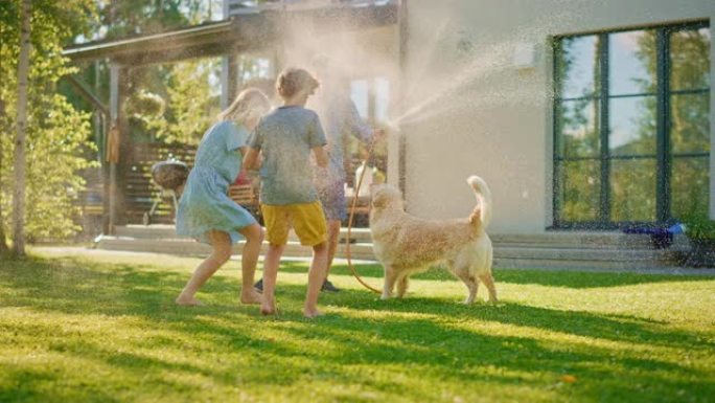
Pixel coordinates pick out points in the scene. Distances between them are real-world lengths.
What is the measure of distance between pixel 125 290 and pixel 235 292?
0.95 m

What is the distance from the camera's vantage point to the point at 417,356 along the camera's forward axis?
359cm

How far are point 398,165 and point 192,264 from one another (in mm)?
3558

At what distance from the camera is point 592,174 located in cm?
1084

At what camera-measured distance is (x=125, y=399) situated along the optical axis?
9.27 feet

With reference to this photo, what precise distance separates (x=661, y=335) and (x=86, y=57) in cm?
1409

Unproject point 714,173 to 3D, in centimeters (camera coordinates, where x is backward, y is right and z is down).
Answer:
(-975, 433, -34)

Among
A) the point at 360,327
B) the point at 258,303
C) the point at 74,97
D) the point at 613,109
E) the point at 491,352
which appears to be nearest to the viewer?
the point at 491,352

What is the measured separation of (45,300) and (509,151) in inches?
276

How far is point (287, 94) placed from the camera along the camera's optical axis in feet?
15.8

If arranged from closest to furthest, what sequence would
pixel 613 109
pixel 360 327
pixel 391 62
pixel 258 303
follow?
1. pixel 360 327
2. pixel 258 303
3. pixel 613 109
4. pixel 391 62

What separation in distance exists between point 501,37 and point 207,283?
593 cm

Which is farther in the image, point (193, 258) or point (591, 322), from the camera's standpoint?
point (193, 258)

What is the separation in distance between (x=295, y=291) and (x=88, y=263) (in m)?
4.58

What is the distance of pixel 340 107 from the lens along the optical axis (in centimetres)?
650

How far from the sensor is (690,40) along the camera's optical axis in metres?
10.2

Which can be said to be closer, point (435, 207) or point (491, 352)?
point (491, 352)

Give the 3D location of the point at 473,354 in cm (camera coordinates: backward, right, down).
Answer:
(-363, 52, 69)

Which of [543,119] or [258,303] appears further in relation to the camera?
[543,119]

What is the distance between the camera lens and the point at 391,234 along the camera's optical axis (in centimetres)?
590

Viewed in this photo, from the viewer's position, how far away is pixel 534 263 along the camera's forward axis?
9.59 m

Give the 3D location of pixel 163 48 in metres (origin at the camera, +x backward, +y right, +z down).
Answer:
(-15.41, -3.72, -2.93)

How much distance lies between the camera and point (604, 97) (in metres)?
10.8
